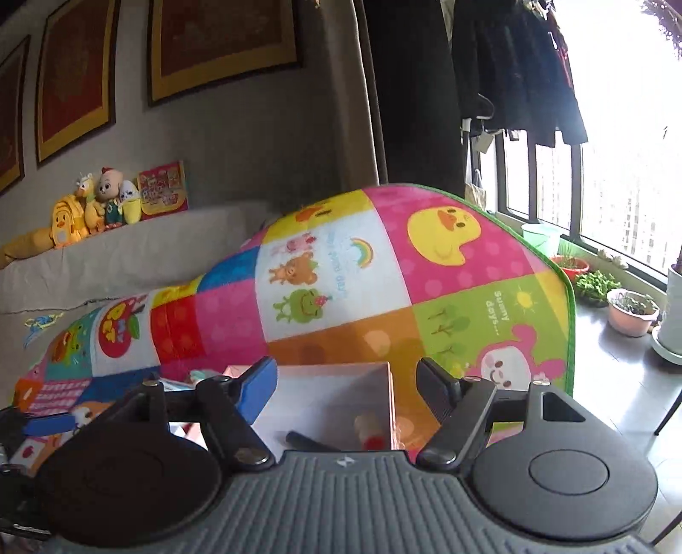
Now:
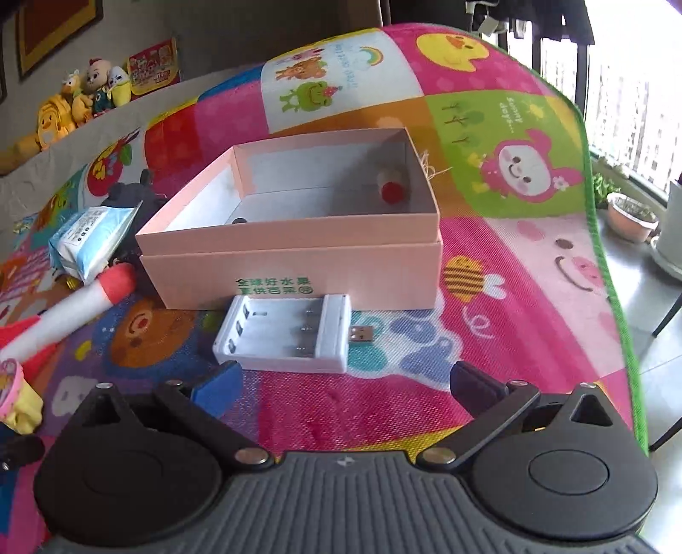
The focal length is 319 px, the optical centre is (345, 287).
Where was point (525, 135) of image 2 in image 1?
[510, 335]
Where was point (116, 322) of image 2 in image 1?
hidden
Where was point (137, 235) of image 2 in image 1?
hidden
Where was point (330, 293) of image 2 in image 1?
hidden
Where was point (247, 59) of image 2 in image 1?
[251, 193]
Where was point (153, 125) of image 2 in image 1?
[157, 305]
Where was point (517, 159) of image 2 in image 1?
[499, 363]
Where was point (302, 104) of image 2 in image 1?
[294, 314]
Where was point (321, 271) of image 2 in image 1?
hidden
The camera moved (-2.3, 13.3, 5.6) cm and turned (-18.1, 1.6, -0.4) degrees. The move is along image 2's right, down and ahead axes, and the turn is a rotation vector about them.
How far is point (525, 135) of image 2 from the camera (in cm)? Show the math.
Same point in image 1: (510, 335)
Lens distortion: too large to triangulate
Depth ≈ 31.5 cm
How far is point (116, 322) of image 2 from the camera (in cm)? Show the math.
Same point in image 1: hidden, so can't triangulate
Depth ≈ 21.4 cm
